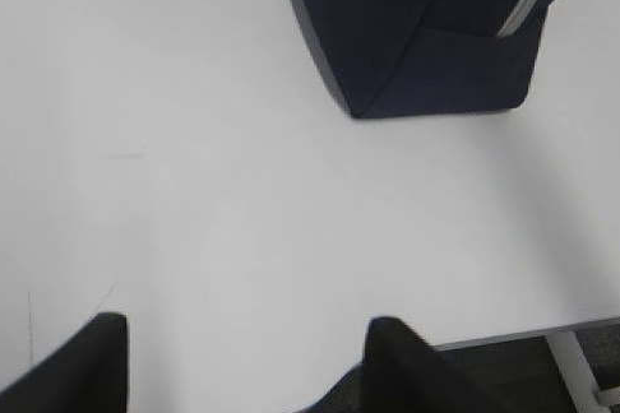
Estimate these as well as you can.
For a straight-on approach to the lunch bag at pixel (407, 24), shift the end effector 0.10 m to the right and 0.05 m up.
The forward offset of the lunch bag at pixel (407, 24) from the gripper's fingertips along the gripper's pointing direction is 0.30 m.
